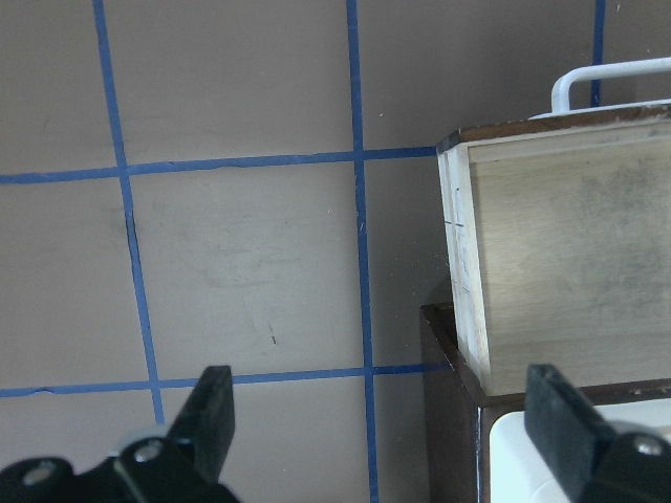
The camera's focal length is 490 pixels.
Q1. Please tell me the depth of point (344, 186) as seen from the camera. Report lengths in mm. A rough figure will do.
A1. Roughly 504 mm from the viewpoint.

Q2. Of point (618, 113) and the drawer seen at (566, 263), which is a longer way from the camera?
A2. It would be the drawer seen at (566, 263).

Q3. ok so point (70, 437) and point (504, 30), which one is further away from the camera in this shot
A3. It would be point (70, 437).

